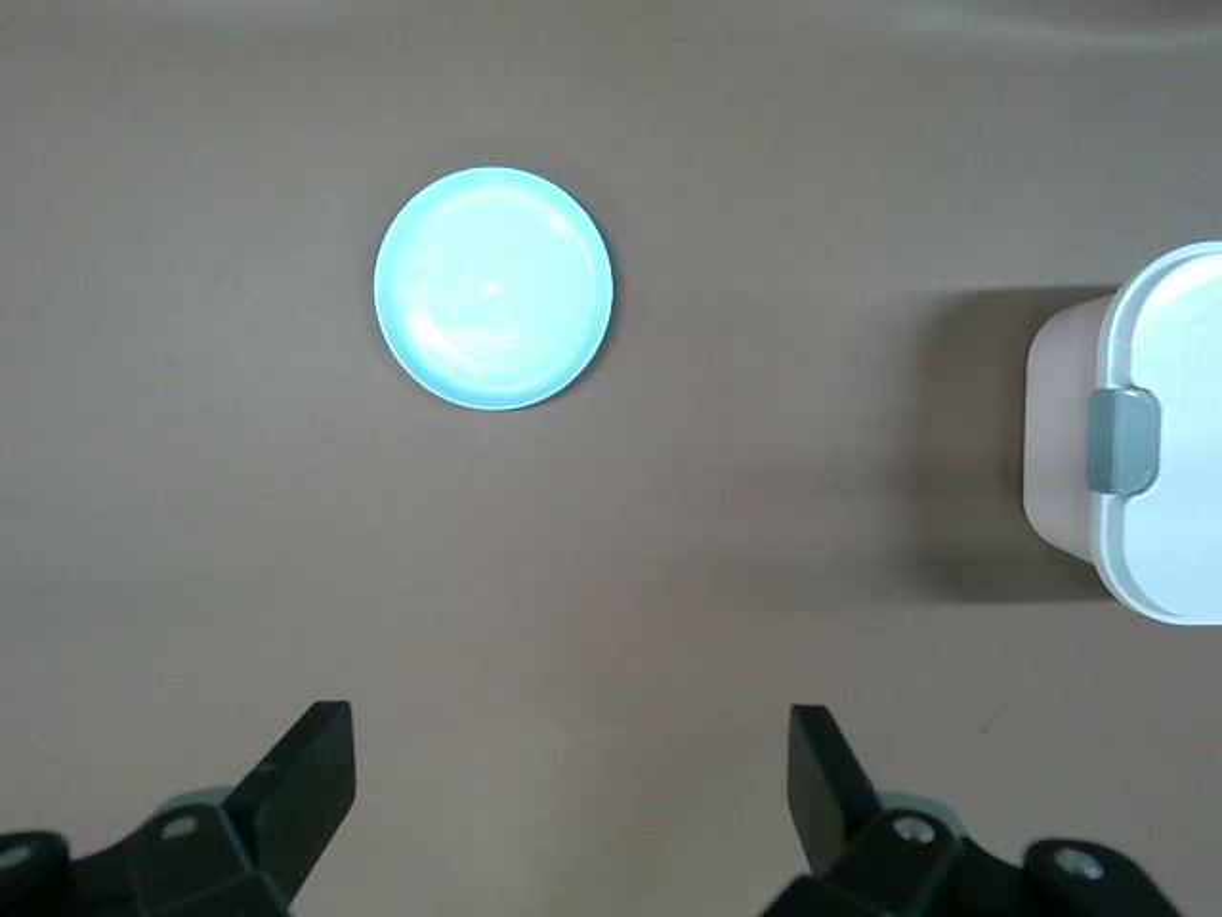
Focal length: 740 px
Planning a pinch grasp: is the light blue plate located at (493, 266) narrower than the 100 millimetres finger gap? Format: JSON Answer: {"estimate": false}
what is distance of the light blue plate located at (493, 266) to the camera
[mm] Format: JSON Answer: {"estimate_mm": 586}
